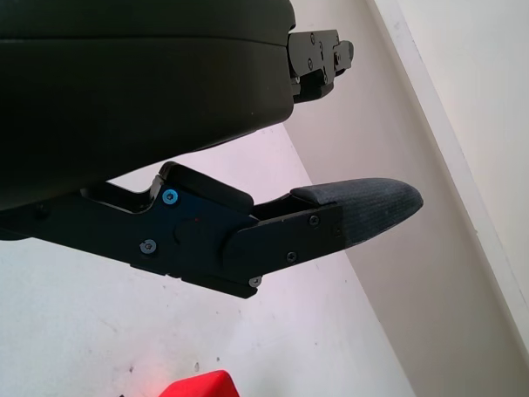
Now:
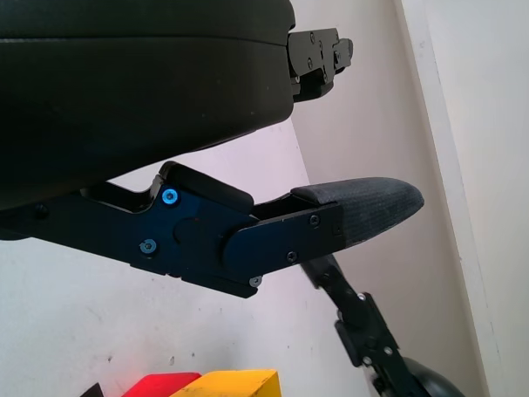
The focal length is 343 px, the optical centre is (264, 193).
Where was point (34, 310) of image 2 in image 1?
[46, 326]
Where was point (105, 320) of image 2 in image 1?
[121, 331]
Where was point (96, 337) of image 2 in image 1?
[114, 348]
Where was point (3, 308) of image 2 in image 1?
[13, 326]
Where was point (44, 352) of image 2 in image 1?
[61, 368]
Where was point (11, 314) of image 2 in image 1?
[23, 332]
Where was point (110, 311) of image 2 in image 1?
[125, 321]
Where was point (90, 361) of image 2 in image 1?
[111, 373]
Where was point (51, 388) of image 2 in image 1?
out of view
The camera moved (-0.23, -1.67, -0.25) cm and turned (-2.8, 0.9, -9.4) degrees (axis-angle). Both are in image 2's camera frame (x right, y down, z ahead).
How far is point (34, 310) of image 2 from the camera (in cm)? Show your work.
In image 1: (46, 326)
Lens distortion: small
With the camera's turn undone = (46, 326) rotated by (2.8, -0.9, 9.4) degrees = (24, 271)
Disparity in y = 271 - 310 = -39 px
Pixels from centre = 271 - 193 = 78 px
Depth = (focal length × move down - pixels from centre × move ahead) / disparity = (343 × (-1.67) - 78 × (-0.25)) / (-39) = (-572.81 - (-19.5)) / (-39) = -553.31 / (-39) = 14.2 cm
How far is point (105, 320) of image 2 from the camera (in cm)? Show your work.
In image 1: (121, 331)
Lens distortion: small
With the camera's turn undone = (121, 331) rotated by (2.8, -0.9, 9.4) degrees = (98, 288)
Disparity in y = 288 - 320 = -32 px
Pixels from centre = 288 - 193 = 95 px
Depth = (focal length × move down - pixels from centre × move ahead) / disparity = (343 × (-1.67) - 95 × (-0.25)) / (-32) = (-572.81 - (-23.75)) / (-32) = -549.06 / (-32) = 17.2 cm
